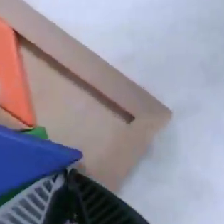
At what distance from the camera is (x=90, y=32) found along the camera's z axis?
0.109 m

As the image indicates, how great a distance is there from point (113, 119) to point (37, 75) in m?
0.030

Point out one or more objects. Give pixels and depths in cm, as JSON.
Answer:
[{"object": "square wooden tray", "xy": [93, 87], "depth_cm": 10.8}]

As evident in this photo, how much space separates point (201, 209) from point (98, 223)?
1.78 inches

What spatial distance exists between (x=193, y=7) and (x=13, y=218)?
3.46 inches

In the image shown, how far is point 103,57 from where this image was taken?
111mm

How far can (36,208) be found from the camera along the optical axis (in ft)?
0.334

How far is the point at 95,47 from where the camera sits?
110 mm

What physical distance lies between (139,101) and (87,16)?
0.033m

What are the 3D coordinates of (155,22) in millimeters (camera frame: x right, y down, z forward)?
(14, -29, 108)

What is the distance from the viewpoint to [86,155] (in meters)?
0.115

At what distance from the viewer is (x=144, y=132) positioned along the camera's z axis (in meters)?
0.113

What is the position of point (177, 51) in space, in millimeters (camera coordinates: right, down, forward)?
(22, -20, 112)

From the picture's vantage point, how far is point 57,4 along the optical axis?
0.345ft

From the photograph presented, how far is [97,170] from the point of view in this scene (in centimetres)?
11.6
